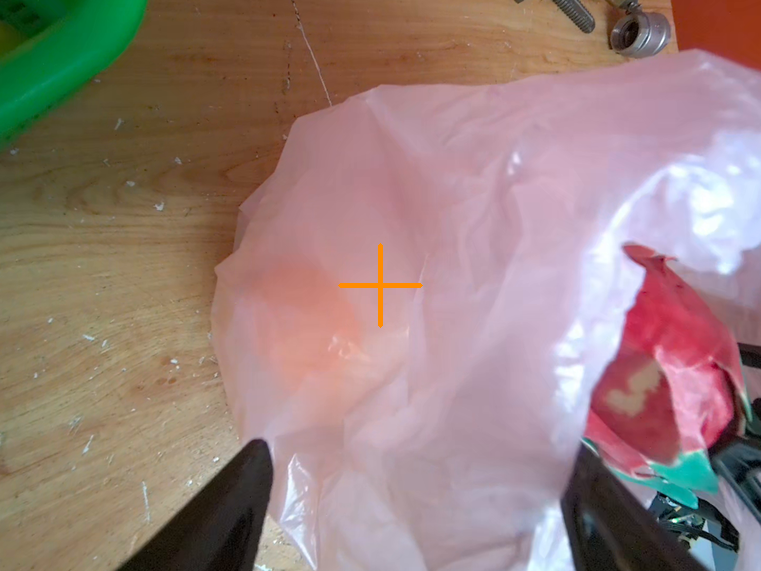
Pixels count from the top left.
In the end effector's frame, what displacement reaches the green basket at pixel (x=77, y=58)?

Left 11.2 centimetres, up 8.9 centimetres, forward 7.5 centimetres

